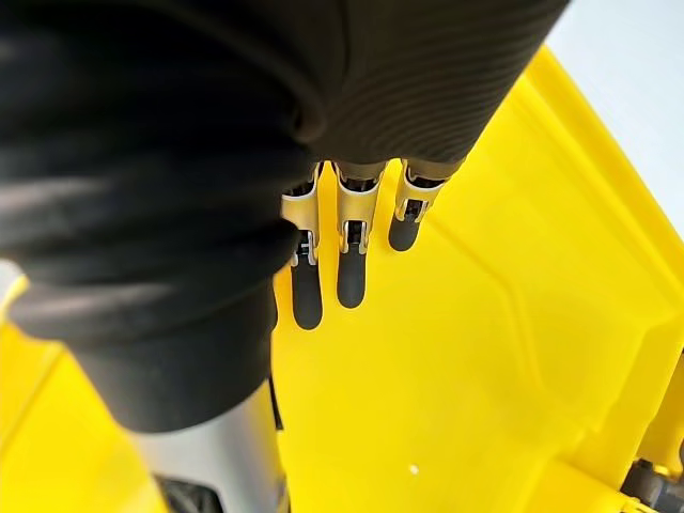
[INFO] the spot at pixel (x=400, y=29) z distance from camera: 0.049 m
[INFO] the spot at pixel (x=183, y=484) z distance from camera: 0.065 m
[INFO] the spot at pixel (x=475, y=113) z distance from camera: 0.070 m
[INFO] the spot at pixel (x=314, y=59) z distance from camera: 0.050 m
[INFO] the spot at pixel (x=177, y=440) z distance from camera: 0.061 m
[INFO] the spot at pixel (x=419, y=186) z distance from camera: 0.119 m
